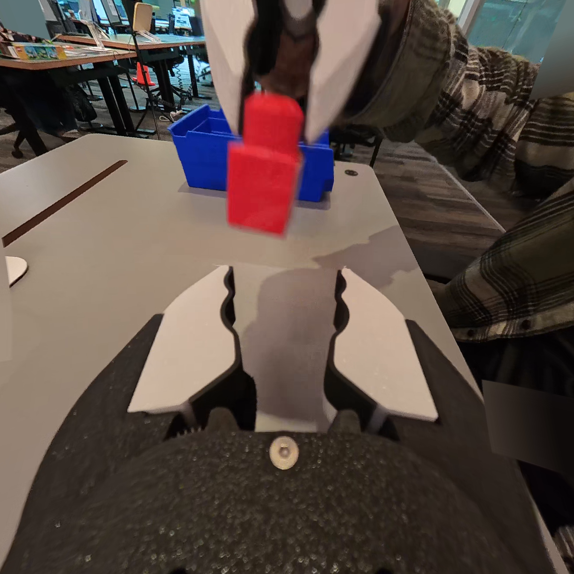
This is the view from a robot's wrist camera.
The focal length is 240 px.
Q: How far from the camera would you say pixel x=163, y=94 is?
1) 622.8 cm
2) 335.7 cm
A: 2
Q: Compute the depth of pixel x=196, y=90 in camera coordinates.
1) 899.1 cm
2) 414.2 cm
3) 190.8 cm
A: 2
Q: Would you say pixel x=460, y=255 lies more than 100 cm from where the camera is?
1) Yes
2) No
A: 2
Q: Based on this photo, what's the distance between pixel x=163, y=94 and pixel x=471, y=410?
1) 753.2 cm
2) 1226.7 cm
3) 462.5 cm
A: 3
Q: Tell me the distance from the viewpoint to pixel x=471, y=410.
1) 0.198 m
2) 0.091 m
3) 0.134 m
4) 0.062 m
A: 4
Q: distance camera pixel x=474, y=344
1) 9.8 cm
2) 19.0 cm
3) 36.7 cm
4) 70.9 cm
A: 3
